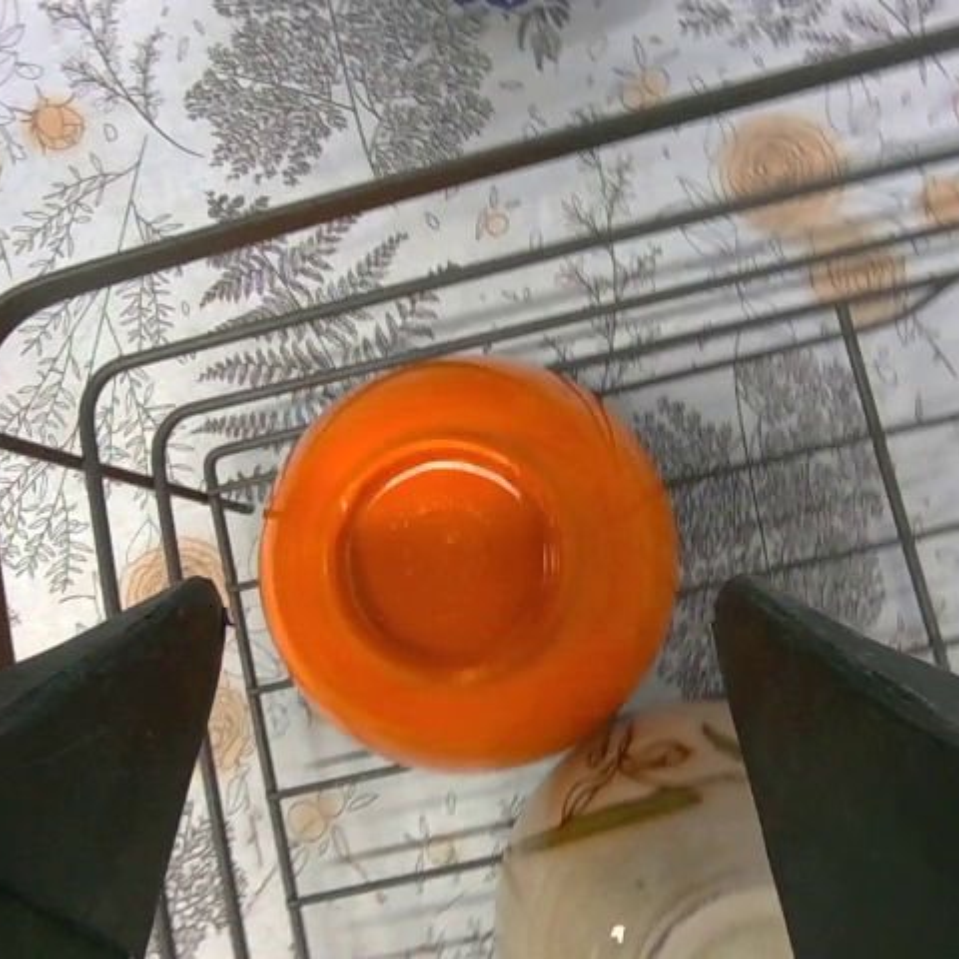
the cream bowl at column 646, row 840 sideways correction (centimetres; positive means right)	3.8
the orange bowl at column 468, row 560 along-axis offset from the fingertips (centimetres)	3.0
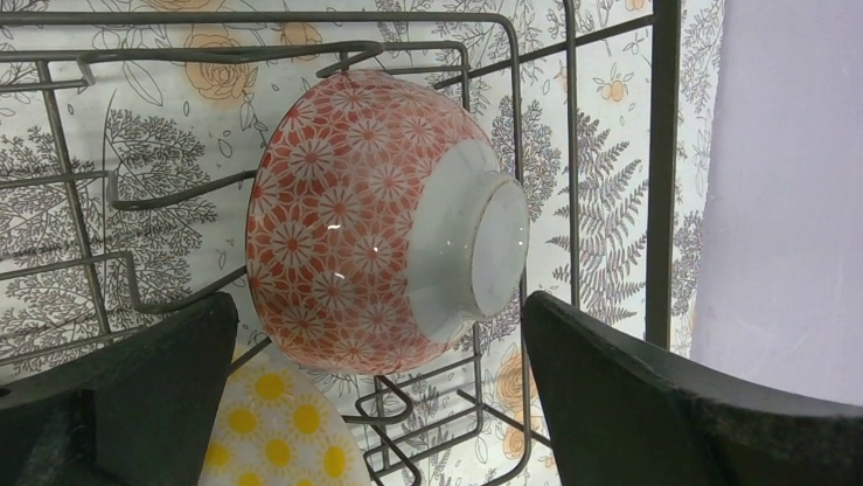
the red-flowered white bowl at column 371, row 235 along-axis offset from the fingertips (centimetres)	0.5
